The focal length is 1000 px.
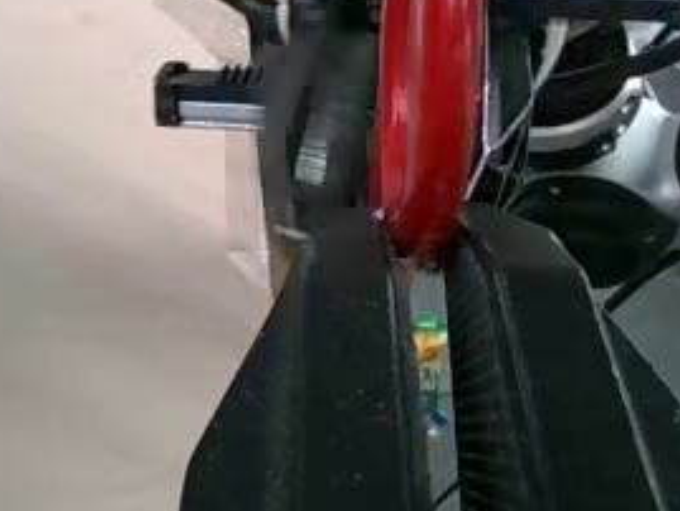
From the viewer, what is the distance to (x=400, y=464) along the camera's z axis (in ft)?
0.21

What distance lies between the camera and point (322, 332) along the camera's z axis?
7.3cm

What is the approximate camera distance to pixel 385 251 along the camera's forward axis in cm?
8.3

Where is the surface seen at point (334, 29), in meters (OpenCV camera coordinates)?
(-0.001, -0.042, 0.184)

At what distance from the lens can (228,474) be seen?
66 mm

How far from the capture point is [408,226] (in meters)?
0.09

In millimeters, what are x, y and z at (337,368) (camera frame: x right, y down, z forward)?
(0, 8, 70)

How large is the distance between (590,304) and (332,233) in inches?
0.88

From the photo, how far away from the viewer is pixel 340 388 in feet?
0.22

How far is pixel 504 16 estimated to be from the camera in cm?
18.3

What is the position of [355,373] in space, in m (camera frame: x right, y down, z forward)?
(0.001, 0.008, 0.069)

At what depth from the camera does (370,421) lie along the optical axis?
0.07 meters

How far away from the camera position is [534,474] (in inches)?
2.48
